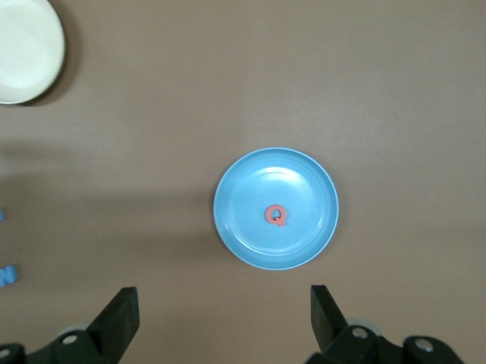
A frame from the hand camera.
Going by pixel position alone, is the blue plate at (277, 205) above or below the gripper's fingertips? above
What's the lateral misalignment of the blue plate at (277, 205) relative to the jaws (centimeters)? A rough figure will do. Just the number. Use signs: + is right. 7
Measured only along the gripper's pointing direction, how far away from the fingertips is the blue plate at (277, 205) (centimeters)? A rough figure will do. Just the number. 32
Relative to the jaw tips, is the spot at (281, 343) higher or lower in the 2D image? lower
